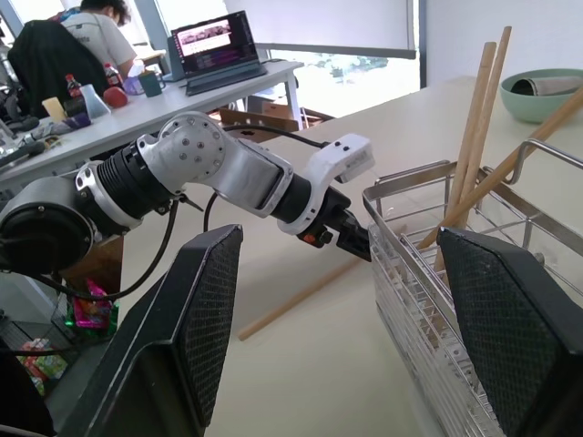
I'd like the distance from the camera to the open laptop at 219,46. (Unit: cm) 150.3 cm from the camera.
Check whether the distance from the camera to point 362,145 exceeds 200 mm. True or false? true
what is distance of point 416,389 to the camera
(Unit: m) I'd say 0.279 m.
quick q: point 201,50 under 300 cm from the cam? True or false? true
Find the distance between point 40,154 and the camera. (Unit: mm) Its depth is about 1117 mm.
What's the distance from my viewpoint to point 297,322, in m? It's 0.355 m away.
